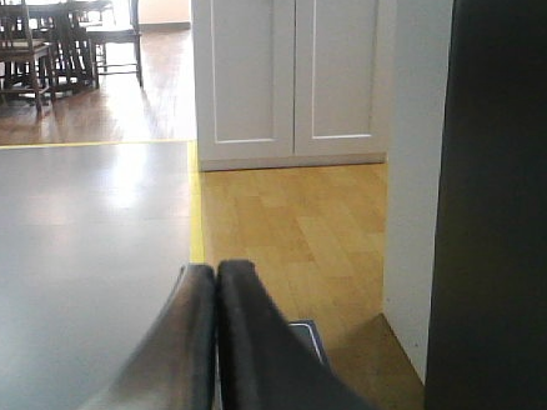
how far is the white cabinet at (291, 15) from the point at (471, 365) in real life
A rough figure will do. Answer in a sentence.
Answer: Measured point to point, the point at (471, 365) and the white cabinet at (291, 15) are 1.8 metres apart.
which one is more distant the white cabinet at (291, 15) or the point at (440, 53)
Answer in a sentence.
Answer: Ranking the white cabinet at (291, 15) and the point at (440, 53) by depth, the farther comes out as the white cabinet at (291, 15).
Between the point at (252, 236) and the point at (314, 19), which is further from where the shot was taken? Answer in a sentence.
Answer: Between the point at (314, 19) and the point at (252, 236), the greater distance from the camera belongs to the point at (314, 19).
What's farther from the viewpoint: the point at (477, 45) or the point at (246, 78)? Answer in a sentence.
Answer: For the point at (477, 45) versus the point at (246, 78), the deeper object is the point at (246, 78).
